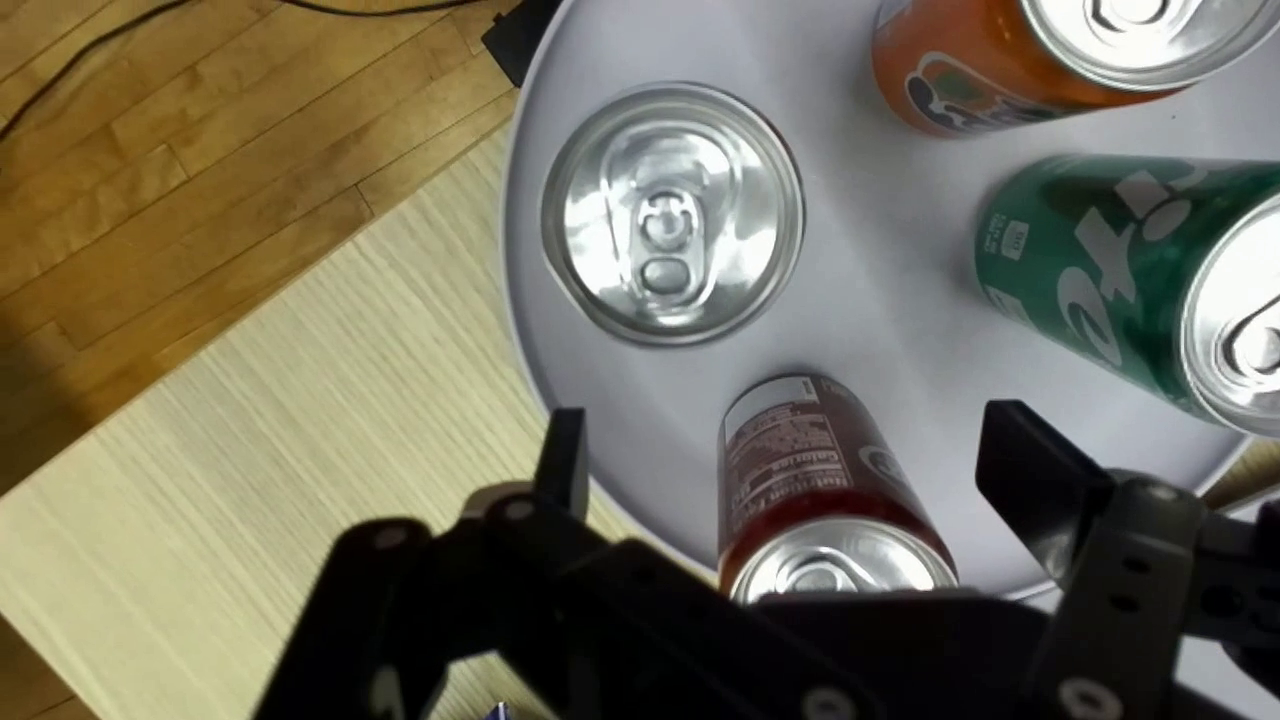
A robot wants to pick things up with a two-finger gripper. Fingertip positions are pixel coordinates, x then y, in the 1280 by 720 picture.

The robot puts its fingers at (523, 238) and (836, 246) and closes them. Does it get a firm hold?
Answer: Yes

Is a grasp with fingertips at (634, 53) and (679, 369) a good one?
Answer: Yes

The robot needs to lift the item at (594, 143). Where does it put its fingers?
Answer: [[551, 117], [801, 312]]

